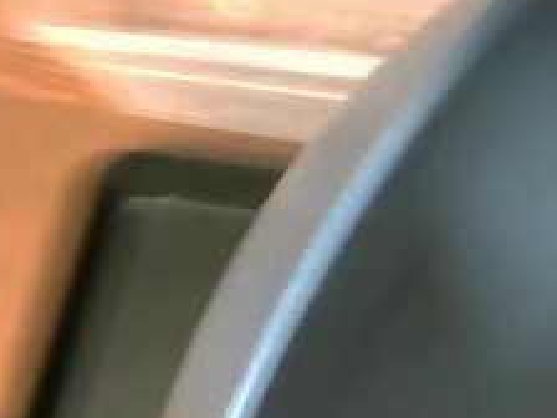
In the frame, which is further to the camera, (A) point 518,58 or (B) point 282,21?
(B) point 282,21

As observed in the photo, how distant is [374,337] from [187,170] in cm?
31.1

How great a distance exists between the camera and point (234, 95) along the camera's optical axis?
37.6 cm

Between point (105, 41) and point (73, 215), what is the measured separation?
0.12m

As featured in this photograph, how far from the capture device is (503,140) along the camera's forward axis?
0.368 feet

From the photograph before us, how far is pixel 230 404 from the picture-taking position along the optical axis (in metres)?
0.07

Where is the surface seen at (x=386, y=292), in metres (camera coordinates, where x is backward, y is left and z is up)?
(-0.112, -0.014, -0.011)

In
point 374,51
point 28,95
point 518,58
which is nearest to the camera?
point 518,58

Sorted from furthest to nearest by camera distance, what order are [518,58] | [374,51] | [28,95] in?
[28,95] → [374,51] → [518,58]

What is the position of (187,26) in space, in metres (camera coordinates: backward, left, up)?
(-0.471, 0.054, 0.103)

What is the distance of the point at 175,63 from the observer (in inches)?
14.01

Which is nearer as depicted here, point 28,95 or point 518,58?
point 518,58

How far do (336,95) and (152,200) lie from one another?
0.429ft

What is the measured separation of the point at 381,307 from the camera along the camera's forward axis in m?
0.11

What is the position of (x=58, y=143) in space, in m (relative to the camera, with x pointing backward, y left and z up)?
(-0.463, 0.129, 0.039)

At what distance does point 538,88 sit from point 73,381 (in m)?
0.34

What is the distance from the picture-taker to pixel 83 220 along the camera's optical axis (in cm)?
43.8

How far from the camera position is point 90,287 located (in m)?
0.42

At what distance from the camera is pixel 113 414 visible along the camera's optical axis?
39.3 cm

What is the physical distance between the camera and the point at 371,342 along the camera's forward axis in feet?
0.37

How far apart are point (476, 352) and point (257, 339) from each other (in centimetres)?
6.1

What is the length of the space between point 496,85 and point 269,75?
24.1cm
